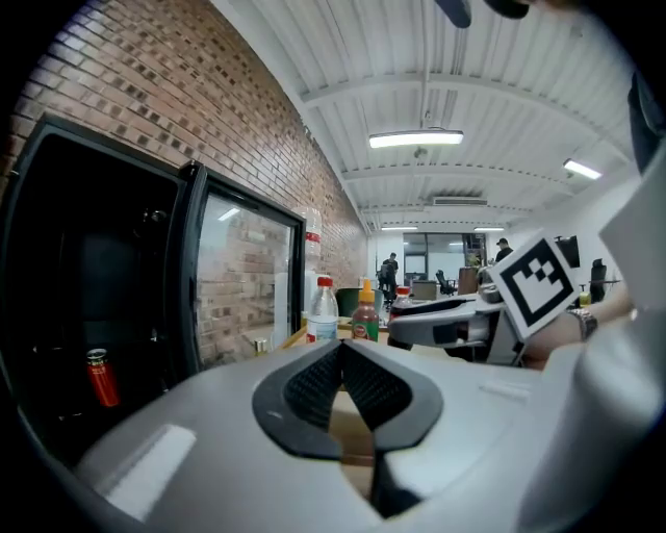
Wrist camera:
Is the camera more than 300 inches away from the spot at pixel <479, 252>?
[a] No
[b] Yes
a
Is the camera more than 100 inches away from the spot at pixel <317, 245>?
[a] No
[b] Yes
a
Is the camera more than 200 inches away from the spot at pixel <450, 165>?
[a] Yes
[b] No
b
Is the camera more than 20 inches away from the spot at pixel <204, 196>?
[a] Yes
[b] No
b
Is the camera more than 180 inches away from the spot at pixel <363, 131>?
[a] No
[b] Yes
a
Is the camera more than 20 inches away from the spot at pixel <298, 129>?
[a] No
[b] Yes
b
